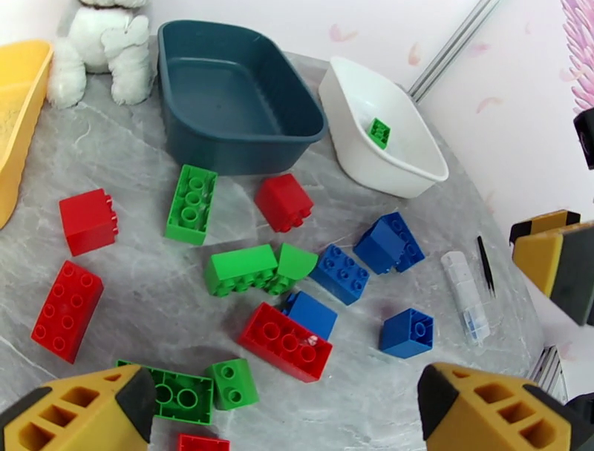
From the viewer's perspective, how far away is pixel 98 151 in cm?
24.8

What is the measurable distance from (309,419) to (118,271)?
18.4 cm

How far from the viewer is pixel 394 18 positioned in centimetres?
49.9

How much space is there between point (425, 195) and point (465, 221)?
104 mm

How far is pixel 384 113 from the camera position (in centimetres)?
50.6

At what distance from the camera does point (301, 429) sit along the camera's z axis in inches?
7.87

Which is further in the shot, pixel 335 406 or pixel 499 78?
pixel 499 78

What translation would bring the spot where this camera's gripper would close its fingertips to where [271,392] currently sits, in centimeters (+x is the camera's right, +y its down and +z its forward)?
(-1.5, 7.0, 11.9)

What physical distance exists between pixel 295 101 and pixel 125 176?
0.205 m

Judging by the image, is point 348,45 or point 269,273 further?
point 348,45

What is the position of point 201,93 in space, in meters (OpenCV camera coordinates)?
(-0.106, -0.170, 0.345)

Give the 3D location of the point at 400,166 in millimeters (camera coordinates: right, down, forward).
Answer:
(125, -73, 327)

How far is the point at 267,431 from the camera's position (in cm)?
19.0

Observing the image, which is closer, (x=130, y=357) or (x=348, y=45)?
(x=130, y=357)

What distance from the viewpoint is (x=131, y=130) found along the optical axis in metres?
0.277

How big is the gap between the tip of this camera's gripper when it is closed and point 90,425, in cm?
6.3

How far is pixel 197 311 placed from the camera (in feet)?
0.719

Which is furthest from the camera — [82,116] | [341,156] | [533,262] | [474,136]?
[474,136]

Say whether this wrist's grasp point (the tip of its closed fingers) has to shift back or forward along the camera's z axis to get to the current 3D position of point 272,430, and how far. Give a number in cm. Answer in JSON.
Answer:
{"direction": "forward", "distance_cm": 10.2}

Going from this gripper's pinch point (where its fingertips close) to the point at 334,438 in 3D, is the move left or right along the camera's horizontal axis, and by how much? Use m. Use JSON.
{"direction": "right", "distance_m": 0.035}

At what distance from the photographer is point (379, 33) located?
530 millimetres

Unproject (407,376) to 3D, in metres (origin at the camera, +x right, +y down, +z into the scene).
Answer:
(0.116, 0.140, 0.263)

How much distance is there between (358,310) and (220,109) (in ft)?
0.879

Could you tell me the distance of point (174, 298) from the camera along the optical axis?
8.50 inches

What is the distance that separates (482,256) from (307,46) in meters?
0.495

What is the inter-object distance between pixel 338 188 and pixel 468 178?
1.320ft

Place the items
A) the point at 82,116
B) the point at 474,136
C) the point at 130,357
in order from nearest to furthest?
the point at 130,357 → the point at 82,116 → the point at 474,136
